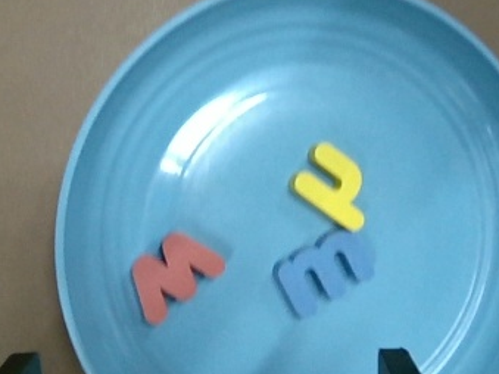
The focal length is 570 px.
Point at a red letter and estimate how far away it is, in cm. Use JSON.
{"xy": [175, 279], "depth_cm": 21.5}
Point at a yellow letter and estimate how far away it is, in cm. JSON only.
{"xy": [327, 192], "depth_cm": 22.7}
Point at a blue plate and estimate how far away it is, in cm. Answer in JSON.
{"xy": [437, 133], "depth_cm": 24.3}
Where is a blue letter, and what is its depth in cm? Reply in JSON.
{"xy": [324, 268], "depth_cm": 22.8}
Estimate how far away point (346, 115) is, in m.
0.237
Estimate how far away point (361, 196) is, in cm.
23.7
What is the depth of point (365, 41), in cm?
23.4
